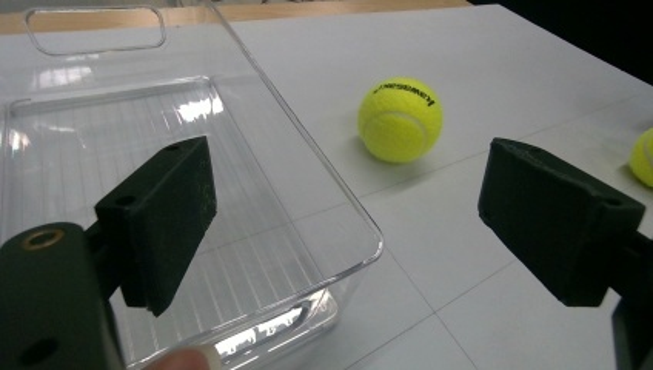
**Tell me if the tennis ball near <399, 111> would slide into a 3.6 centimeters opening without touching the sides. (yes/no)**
no

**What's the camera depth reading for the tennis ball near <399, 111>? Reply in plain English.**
Estimated at 23.7 centimeters.

